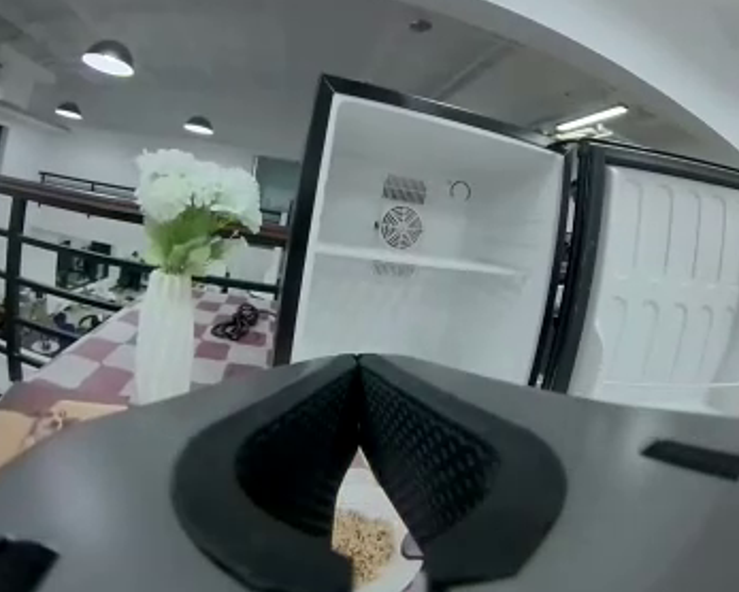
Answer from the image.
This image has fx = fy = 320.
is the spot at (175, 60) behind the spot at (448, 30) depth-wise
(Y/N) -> Y
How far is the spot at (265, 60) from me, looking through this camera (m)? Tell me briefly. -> The camera is 2.98 meters from the spot at (265, 60).
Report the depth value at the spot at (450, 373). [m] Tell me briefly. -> Somewhere near 0.10 meters.
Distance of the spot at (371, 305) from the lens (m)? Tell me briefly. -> It's roughly 0.64 meters from the lens.
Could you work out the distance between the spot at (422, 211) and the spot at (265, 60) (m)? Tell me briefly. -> That's roughly 3.73 meters.
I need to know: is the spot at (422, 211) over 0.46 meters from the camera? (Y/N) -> Y
